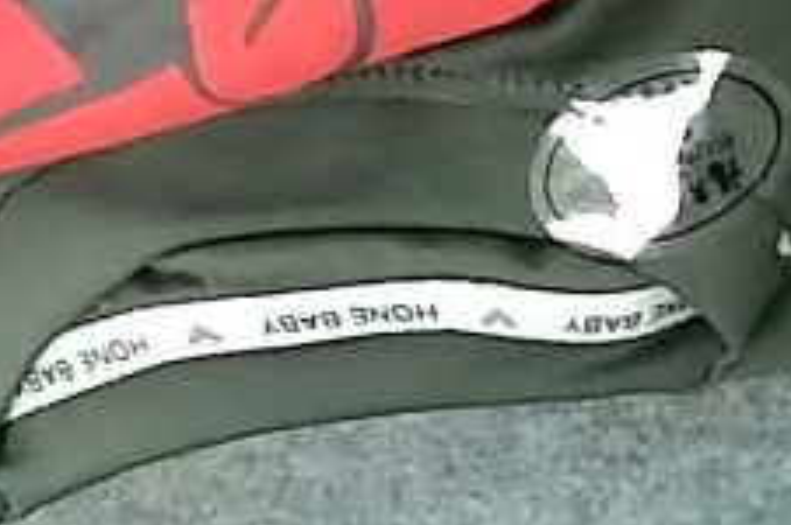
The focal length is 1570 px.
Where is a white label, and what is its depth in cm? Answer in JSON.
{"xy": [162, 334], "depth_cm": 23.2}
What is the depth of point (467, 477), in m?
0.261
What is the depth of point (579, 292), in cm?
22.2
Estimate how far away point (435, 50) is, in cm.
21.3
